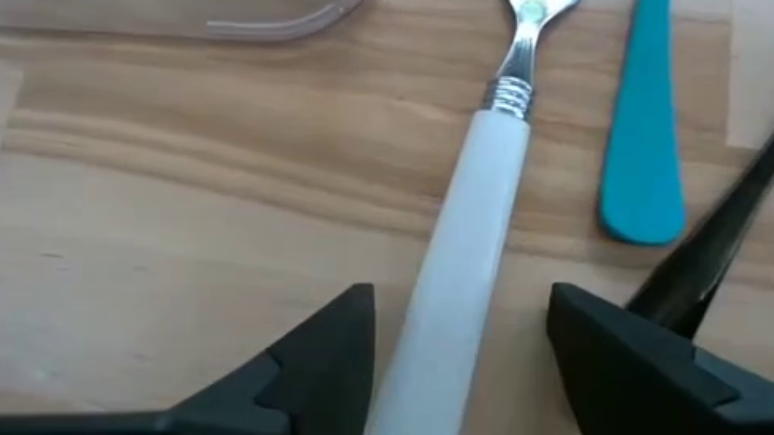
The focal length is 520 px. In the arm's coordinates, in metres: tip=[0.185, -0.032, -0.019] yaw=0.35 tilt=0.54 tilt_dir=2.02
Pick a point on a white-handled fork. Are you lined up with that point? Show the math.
White-handled fork: at (463, 253)
Spot straight below the gripper: (472, 300)
Offset right in the picture ≈ -0.002 m
Offset up in the picture ≈ 0.009 m
Picture right, in the arm's axes = (cos(yaw), sin(yaw)) = (cos(0.35), sin(0.35)) = (0.939, 0.343)
Picture up, in the arm's axes = (-sin(yaw), cos(yaw)) = (-0.343, 0.939)
Move = offset right · picture right + offset up · picture up = -0.002 · (0.939, 0.343) + 0.009 · (-0.343, 0.939) = (-0.005, 0.008) m
New position = tip + move = (0.185, -0.032) + (-0.005, 0.008) = (0.180, -0.024) m
Distance to move = √((-0.005)² + 0.008²) = 0.009 m
Lined up (within 0.02 m)? 0.009 < 0.02, so yes
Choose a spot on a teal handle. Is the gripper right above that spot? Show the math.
Teal handle: at (643, 103)
Spot straight below the gripper: (472, 300)
Offset right in the picture ≈ 0.040 m
Offset up in the picture ≈ 0.045 m
Picture right, in the arm's axes = (cos(yaw), sin(yaw)) = (cos(0.35), sin(0.35)) = (0.939, 0.343)
Picture up, in the arm's axes = (-sin(yaw), cos(yaw)) = (-0.343, 0.939)
Move = offset right · picture right + offset up · picture up = 0.040 · (0.939, 0.343) + 0.045 · (-0.343, 0.939) = (0.022, 0.056) m
New position = tip + move = (0.185, -0.032) + (0.022, 0.056) = (0.207, 0.024) m
Distance to move = √(0.022² + 0.056²) = 0.060 m
Lined up (within 0.02 m)? 0.060 ≥ 0.02, so no
